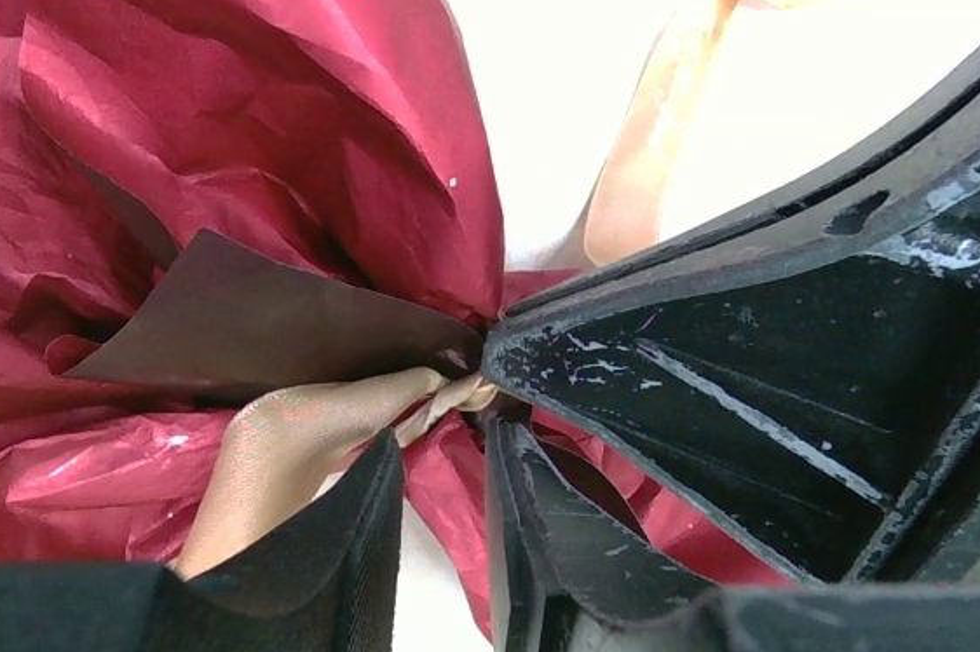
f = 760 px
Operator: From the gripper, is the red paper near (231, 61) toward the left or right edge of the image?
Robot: Left
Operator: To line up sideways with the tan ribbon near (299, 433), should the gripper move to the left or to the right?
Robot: Left
